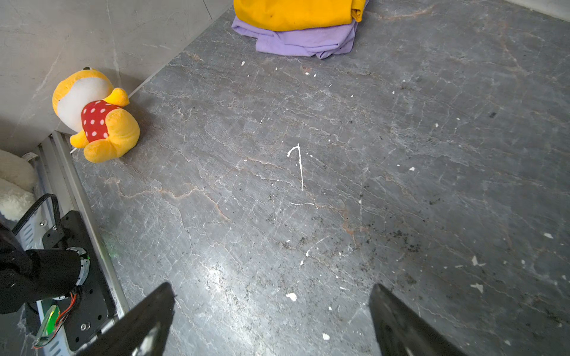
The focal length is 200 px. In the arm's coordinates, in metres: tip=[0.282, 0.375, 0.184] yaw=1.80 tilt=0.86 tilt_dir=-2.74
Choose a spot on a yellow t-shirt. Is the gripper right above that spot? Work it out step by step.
Yellow t-shirt: pixel (276, 15)
Where the gripper would land: (303, 274)
Error right in the image ≈ -0.022 m
Error up in the image ≈ 0.357 m
Image right, in the arm's axes = (cos(yaw), sin(yaw)) = (cos(1.80), sin(1.80)) = (-0.227, 0.974)
Image up, in the arm's axes = (-sin(yaw), cos(yaw)) = (-0.974, -0.227)
Move = error right × image right + error up × image up = -0.022 × (-0.227, 0.974) + 0.357 × (-0.974, -0.227) = (-0.343, -0.102) m
Target = tip + move = (0.282, 0.375) + (-0.343, -0.102) = (-0.061, 0.273) m
Distance to move = √((-0.343)² + (-0.102)²) = 0.358 m
Lined up (within 0.02 m)? 0.358 ≥ 0.02, so no
